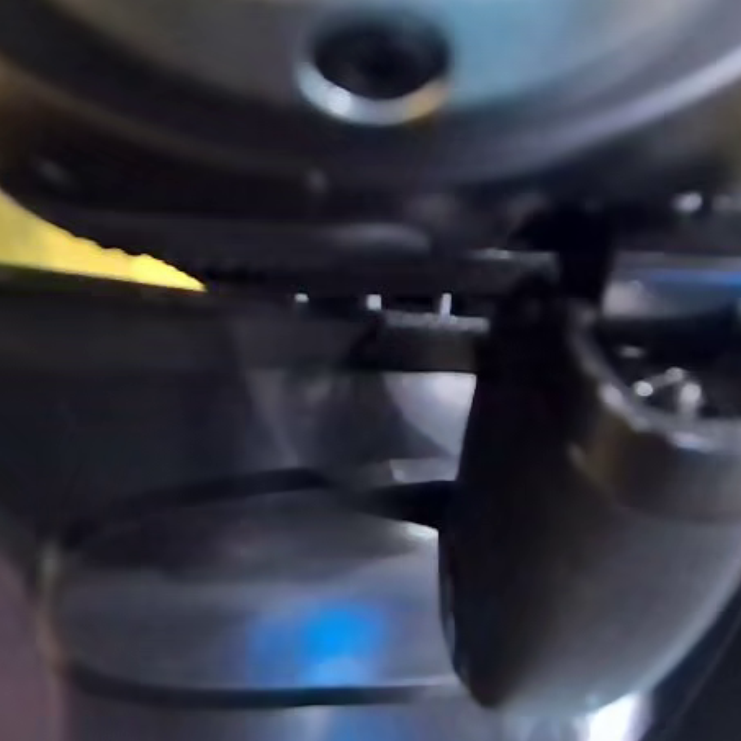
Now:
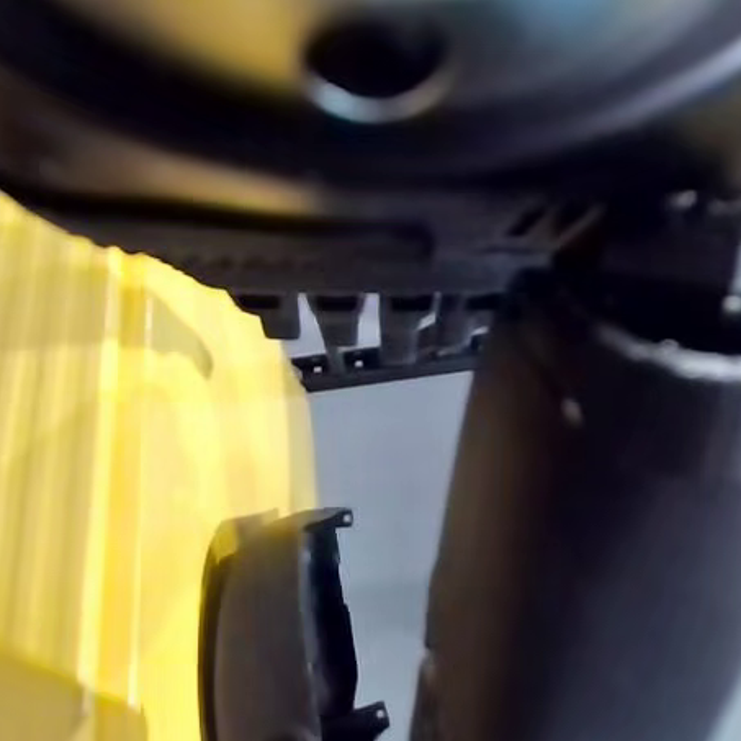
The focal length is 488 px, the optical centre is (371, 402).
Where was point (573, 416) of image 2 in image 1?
on the gripper
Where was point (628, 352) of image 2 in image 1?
on the gripper
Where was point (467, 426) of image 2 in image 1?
on the gripper
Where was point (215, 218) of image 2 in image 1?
on the gripper
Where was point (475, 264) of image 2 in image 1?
on the gripper
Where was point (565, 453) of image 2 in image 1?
on the gripper
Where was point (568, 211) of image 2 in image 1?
on the gripper
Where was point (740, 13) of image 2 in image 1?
on the gripper
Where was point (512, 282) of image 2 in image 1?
on the gripper
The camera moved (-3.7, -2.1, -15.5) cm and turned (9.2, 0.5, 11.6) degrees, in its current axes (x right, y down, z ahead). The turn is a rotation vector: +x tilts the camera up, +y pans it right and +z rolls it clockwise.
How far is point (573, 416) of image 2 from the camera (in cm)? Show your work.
Match in image 1: it moves with the camera, so can't triangulate
Estimated depth ~ 5.0 cm
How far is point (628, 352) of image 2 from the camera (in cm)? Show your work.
Match in image 1: it moves with the camera, so can't triangulate
Estimated depth ~ 4.7 cm
